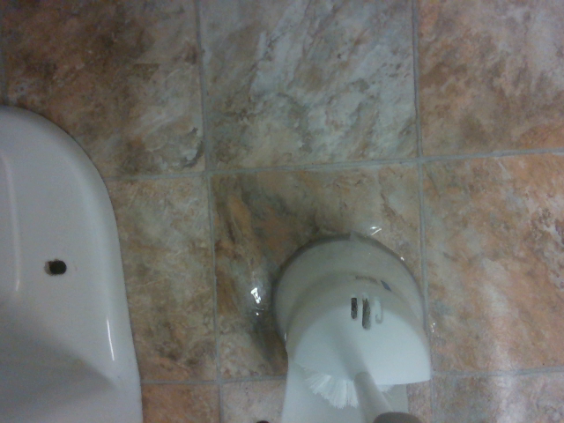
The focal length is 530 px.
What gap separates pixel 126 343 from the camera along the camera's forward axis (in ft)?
1.662

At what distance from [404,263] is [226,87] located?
0.232m

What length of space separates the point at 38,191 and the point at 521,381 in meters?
0.473

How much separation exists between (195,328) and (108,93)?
9.35 inches

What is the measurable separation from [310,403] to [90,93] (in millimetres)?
344

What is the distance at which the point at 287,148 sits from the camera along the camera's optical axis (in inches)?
19.58

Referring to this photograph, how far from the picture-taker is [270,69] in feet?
1.624

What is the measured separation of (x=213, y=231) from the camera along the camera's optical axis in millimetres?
507

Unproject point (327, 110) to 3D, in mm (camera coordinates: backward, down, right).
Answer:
(-493, -88, 41)

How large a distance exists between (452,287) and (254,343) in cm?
19.1

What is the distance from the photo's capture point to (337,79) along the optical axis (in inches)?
19.30

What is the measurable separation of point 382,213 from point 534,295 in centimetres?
15.2

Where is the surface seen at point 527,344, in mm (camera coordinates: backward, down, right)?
(-485, 124, 220)

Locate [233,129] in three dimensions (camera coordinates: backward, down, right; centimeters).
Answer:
(-50.1, -7.2, -4.6)

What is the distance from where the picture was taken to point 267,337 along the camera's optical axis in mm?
507

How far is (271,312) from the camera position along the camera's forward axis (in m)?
0.505

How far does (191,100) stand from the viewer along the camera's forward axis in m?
0.502

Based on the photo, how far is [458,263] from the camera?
0.487m
